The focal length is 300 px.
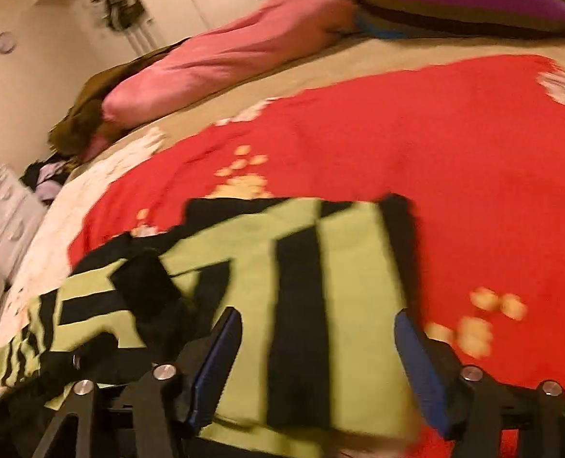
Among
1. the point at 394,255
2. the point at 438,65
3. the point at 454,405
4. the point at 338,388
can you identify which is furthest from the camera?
the point at 438,65

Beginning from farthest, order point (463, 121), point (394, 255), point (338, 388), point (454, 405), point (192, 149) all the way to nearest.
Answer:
point (192, 149) → point (463, 121) → point (394, 255) → point (338, 388) → point (454, 405)

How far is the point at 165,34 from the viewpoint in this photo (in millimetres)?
2016

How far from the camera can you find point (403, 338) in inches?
3.95

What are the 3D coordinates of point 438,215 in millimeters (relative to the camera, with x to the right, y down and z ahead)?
(120, -12, 206)

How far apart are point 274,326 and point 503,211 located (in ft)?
0.62

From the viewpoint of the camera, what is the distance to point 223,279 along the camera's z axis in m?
0.25

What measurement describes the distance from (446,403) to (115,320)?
1.067 ft

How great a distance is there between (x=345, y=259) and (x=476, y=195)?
0.400ft

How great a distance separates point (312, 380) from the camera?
147 millimetres

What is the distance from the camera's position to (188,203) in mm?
332

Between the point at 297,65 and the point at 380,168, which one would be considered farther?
the point at 297,65

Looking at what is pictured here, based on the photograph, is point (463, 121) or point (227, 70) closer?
point (463, 121)

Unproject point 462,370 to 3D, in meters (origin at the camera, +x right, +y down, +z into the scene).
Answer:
(0.052, 0.042, 0.067)

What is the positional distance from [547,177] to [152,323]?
36.2cm

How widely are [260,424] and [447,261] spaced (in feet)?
0.53

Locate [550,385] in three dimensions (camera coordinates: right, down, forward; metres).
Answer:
(0.079, 0.048, 0.052)

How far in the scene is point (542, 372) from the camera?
0.10 metres

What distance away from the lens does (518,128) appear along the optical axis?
218 mm

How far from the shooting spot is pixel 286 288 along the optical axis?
0.20 metres

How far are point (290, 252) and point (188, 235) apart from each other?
0.14m

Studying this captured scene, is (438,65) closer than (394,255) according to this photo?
No

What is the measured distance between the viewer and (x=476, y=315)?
147 millimetres
